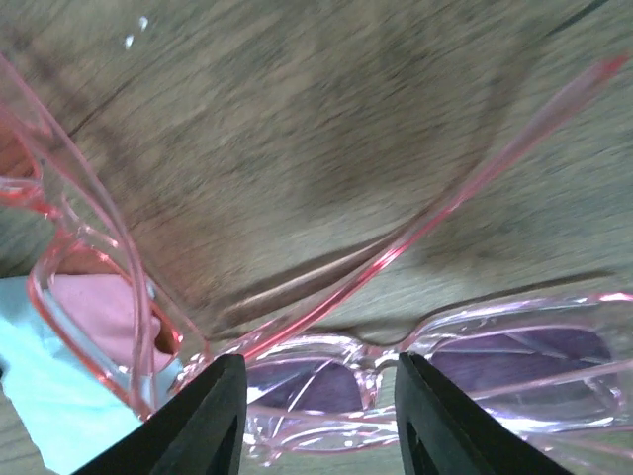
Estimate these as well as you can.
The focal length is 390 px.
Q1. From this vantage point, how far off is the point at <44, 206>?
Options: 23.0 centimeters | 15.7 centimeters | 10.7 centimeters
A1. 15.7 centimeters

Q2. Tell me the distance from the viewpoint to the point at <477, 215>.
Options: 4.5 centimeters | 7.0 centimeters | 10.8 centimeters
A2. 10.8 centimeters

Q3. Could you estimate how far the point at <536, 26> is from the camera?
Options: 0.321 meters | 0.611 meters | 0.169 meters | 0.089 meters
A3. 0.089 meters

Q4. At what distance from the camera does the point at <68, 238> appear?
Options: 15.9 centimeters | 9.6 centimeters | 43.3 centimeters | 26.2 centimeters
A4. 15.9 centimeters

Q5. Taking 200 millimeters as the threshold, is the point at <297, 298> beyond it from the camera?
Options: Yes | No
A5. No

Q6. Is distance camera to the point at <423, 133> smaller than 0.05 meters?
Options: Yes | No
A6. No

